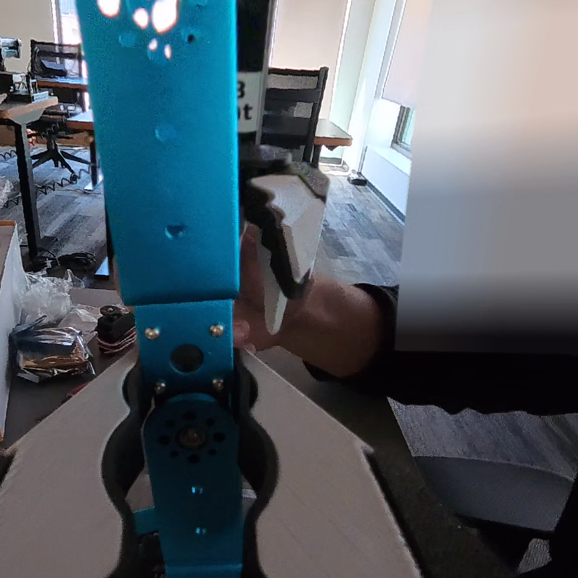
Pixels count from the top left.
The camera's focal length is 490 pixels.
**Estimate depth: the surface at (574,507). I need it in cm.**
The surface at (574,507) appears at a camera distance of 35.7cm.

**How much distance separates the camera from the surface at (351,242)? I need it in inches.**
The camera is separated from the surface at (351,242) by 146.3in.

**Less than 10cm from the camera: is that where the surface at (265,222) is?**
no

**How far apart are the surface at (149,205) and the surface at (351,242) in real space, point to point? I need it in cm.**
The surface at (351,242) lies at a distance from the surface at (149,205) of about 364.5cm.

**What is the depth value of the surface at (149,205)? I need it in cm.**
From the viewpoint of this photo, the surface at (149,205) is 10.6cm away.

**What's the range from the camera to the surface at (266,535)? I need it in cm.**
In this image, the depth of the surface at (266,535) is roughly 7.1cm.

